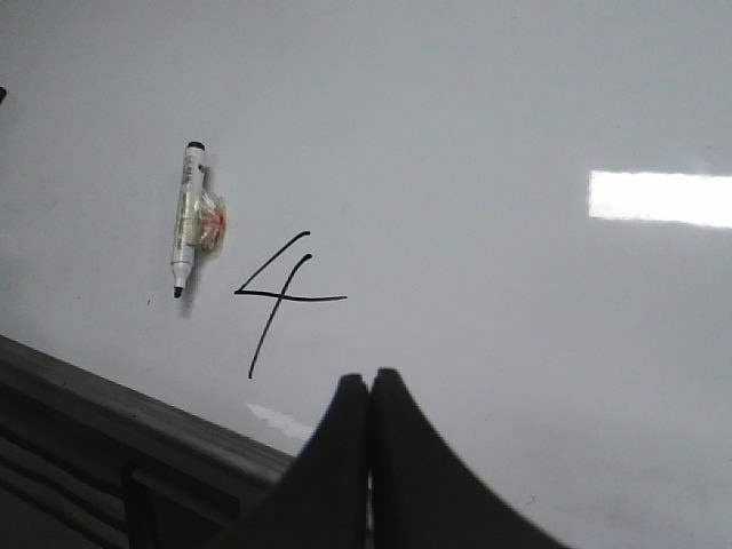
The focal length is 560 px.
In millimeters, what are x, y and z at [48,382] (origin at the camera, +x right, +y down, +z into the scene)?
(-253, 94, 444)

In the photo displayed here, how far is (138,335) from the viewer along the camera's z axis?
43.0cm

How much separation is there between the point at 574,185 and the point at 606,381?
4.34 inches

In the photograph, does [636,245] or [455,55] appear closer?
[636,245]

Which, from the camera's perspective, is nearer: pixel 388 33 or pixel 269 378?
pixel 269 378

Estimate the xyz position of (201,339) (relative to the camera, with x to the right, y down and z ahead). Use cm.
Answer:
(-12.0, 5.4, 40.1)

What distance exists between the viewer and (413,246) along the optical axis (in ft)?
1.157

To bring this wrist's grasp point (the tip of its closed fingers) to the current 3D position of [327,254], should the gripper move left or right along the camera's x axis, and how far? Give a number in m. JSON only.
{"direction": "left", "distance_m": 0.030}

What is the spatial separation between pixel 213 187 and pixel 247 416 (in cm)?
19.8

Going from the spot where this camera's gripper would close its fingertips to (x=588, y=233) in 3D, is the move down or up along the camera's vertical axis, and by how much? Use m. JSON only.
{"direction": "up", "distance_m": 0.047}

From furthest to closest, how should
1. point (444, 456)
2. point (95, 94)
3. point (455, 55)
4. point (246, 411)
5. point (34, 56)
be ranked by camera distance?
point (34, 56) > point (95, 94) > point (455, 55) > point (246, 411) > point (444, 456)

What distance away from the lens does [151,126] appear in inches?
20.95

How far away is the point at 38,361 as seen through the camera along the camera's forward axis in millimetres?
462

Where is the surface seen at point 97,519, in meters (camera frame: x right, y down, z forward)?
(-0.270, 0.255, 0.560)

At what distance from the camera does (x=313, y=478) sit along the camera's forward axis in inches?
2.99

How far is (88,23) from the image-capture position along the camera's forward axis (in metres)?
0.651

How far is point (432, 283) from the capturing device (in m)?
0.337

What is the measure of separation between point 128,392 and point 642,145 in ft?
1.231

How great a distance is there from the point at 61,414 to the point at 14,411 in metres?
0.099

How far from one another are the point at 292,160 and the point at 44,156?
1.068 ft

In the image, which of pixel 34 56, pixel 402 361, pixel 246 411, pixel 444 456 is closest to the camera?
pixel 444 456

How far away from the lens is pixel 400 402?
0.099 meters

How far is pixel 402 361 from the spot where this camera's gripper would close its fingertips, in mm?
212

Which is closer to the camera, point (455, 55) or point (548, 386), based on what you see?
point (548, 386)

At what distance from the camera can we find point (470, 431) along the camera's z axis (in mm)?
295

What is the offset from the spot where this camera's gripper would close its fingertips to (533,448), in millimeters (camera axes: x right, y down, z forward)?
(80, 60, 162)

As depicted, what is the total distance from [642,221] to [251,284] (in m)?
0.254
